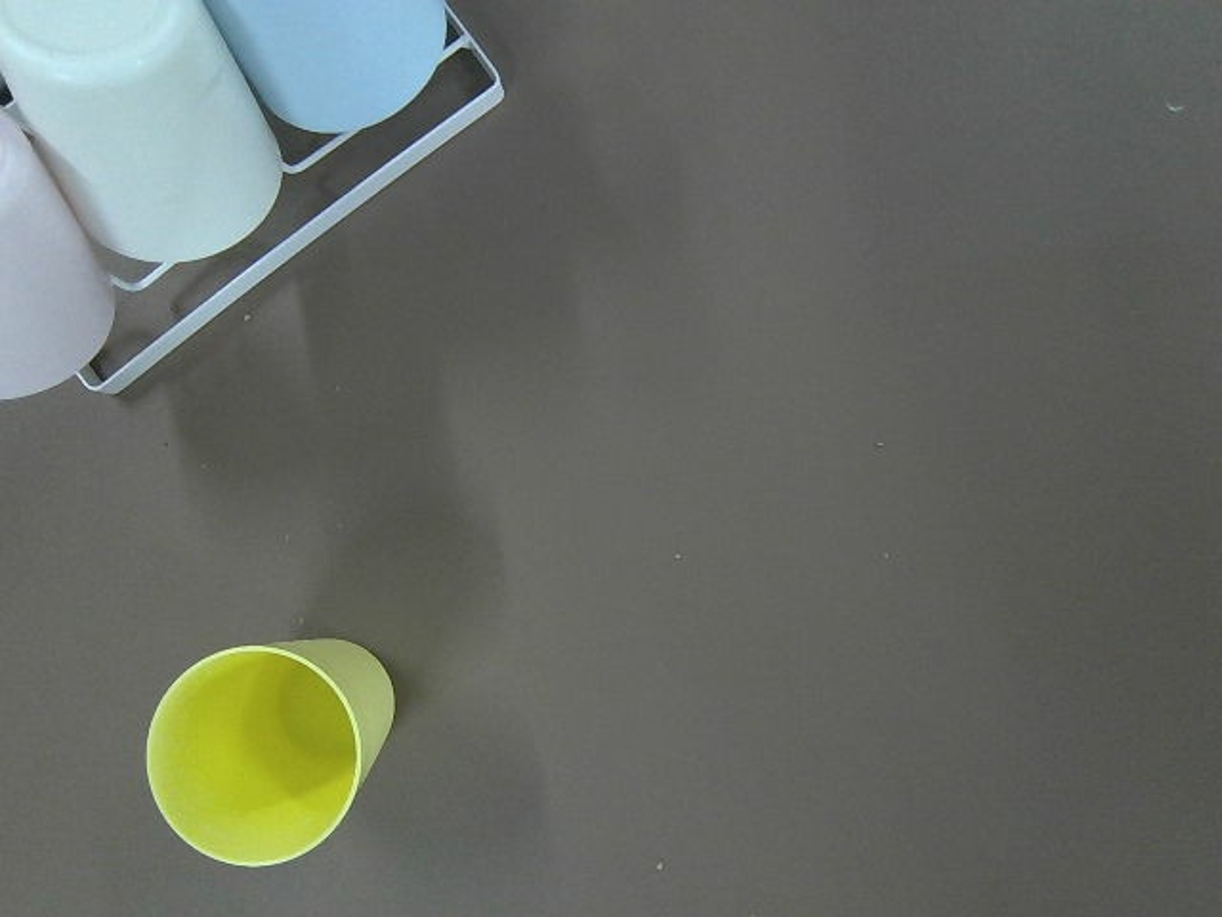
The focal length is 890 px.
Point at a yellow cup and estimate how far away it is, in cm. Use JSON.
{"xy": [258, 755], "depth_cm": 35.8}
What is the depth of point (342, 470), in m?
0.392
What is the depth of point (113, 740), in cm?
38.9
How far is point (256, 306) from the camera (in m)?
0.397
